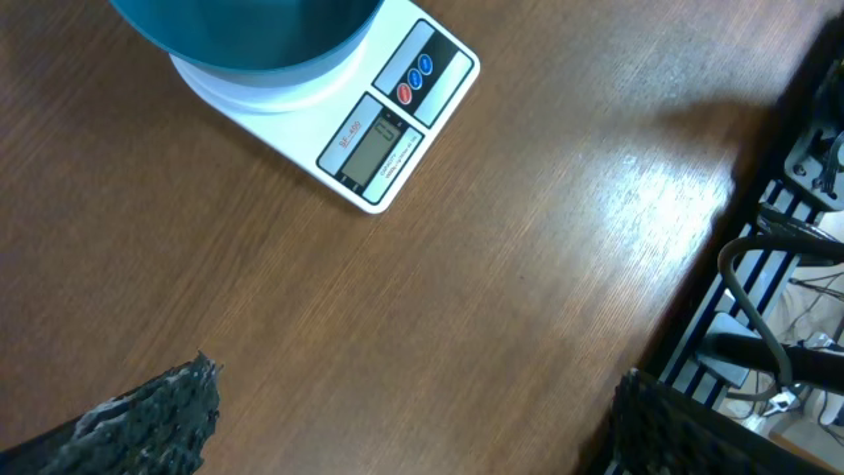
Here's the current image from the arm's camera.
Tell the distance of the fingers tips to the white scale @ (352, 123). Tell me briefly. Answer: The white scale @ (352, 123) lies roughly 25.9 cm from the fingertips.
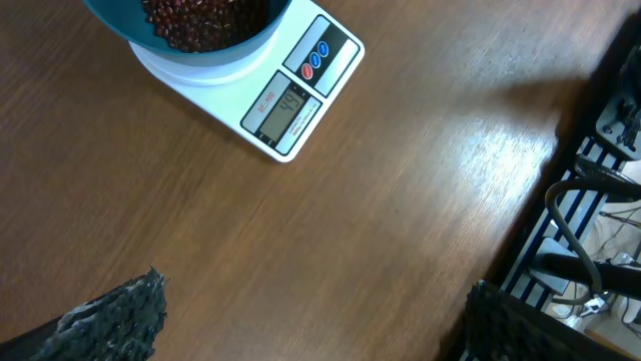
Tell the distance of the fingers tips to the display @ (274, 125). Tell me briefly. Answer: The display @ (274, 125) lies roughly 24.6 cm from the fingertips.
